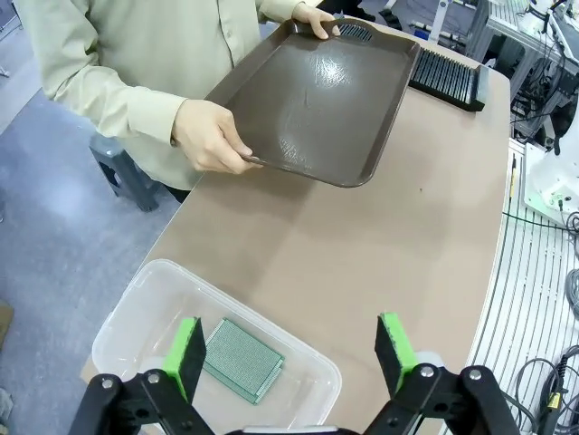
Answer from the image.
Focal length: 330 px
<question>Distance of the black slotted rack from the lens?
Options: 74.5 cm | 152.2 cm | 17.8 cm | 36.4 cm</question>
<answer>74.5 cm</answer>
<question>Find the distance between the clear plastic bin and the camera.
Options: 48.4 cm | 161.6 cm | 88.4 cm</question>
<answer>48.4 cm</answer>
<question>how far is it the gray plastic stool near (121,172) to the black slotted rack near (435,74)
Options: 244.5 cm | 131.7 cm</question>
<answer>131.7 cm</answer>
